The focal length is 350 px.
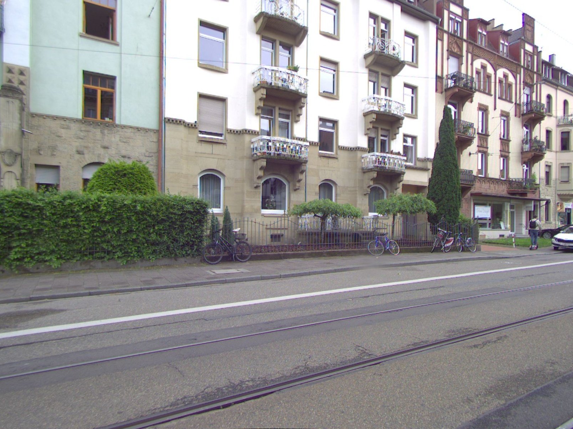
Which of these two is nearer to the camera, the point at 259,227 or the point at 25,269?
the point at 25,269

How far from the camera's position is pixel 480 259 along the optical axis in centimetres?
1437

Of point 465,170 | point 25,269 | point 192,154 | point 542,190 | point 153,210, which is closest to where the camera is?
point 25,269

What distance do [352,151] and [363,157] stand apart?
79 centimetres

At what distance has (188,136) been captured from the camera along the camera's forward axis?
17.0m

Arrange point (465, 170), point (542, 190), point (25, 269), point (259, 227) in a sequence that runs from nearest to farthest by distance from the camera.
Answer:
point (25, 269) < point (259, 227) < point (465, 170) < point (542, 190)

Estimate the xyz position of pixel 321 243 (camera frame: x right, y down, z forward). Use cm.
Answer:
(153, 125, 1589)

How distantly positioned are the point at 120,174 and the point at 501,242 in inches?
899

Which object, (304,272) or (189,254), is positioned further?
(189,254)

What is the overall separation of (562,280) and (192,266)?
9.73 metres

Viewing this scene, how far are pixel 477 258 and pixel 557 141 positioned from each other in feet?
115

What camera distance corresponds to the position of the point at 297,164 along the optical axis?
19.2m

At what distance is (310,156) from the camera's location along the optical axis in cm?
2088

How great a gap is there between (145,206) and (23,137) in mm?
6941

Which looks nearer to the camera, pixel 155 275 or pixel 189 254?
pixel 155 275

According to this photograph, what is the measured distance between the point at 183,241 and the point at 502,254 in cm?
1502

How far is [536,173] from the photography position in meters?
35.7

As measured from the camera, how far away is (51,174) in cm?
1401

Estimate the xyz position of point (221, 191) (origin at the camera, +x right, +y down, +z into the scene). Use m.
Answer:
(-3.39, -1.16, 18.08)

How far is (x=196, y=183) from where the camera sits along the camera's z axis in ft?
57.0

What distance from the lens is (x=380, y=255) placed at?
14.0 meters

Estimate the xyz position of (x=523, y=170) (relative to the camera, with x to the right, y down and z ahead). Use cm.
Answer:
(2300, -409, 3507)

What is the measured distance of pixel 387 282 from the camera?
8453mm
